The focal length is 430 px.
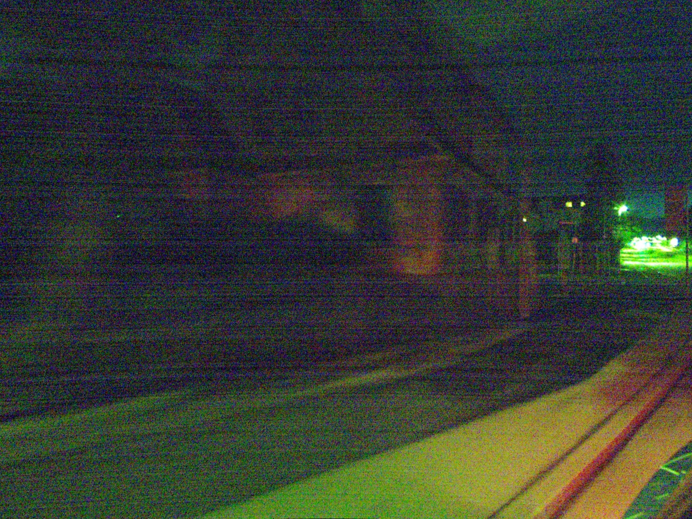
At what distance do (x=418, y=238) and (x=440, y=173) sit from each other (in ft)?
6.19

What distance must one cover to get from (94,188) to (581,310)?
1130cm

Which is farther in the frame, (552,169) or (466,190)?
(466,190)

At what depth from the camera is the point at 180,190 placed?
14607 mm

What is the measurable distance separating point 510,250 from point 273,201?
12.0 meters

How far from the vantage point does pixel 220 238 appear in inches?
462

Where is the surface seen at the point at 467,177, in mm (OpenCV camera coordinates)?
(4141, -2697, 14764)

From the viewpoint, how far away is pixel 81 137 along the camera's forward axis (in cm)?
549

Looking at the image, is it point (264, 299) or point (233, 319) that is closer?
point (233, 319)

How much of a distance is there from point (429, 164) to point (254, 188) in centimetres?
667

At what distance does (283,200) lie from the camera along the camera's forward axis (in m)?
15.1

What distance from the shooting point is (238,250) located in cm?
1132

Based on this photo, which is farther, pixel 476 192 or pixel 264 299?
pixel 476 192

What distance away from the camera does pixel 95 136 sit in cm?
558

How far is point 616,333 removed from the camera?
321 inches

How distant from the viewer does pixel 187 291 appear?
9434 millimetres

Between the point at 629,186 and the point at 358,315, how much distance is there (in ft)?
278

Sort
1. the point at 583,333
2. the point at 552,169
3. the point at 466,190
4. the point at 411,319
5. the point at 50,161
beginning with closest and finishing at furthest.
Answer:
1. the point at 50,161
2. the point at 411,319
3. the point at 583,333
4. the point at 552,169
5. the point at 466,190

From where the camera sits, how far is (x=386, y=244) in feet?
43.0

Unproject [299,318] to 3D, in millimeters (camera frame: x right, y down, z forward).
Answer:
(-765, 934, 7027)

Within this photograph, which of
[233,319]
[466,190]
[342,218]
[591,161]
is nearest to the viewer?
[233,319]

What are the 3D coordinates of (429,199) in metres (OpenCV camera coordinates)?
(2.40, -1.65, 12.44)

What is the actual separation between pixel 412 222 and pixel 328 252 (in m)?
2.97
